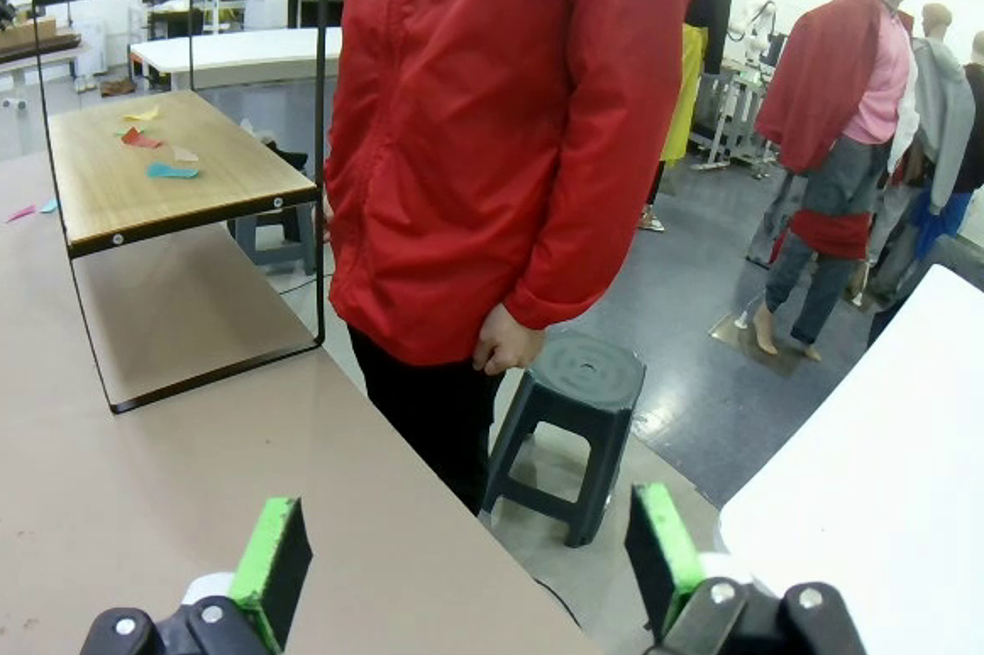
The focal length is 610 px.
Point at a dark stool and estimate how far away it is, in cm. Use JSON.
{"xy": [568, 401], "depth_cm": 124.9}
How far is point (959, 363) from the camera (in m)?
0.707
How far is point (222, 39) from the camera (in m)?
2.005
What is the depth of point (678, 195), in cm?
357.4
